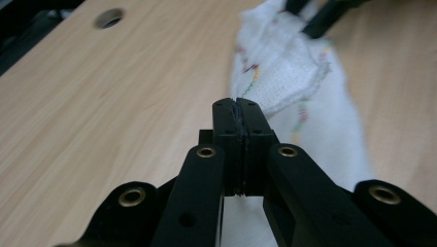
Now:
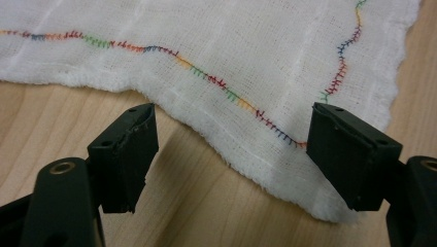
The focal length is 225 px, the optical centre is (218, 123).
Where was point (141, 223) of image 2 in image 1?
out of view
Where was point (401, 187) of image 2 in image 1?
on the gripper
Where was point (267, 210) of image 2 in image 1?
out of view
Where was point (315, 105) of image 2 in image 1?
on the gripper
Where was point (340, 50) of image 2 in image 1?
out of view
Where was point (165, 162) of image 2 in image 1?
out of view
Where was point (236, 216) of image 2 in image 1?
out of view
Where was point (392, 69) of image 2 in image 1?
out of view
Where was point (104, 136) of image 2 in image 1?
on the gripper
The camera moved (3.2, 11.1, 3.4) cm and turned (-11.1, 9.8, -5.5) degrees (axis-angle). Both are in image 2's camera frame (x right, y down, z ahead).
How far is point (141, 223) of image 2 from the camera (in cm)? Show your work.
In image 1: out of view, so can't triangulate
Depth ≈ 9.7 cm
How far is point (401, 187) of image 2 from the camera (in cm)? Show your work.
In image 1: it moves with the camera, so can't triangulate
Depth ≈ 6.3 cm
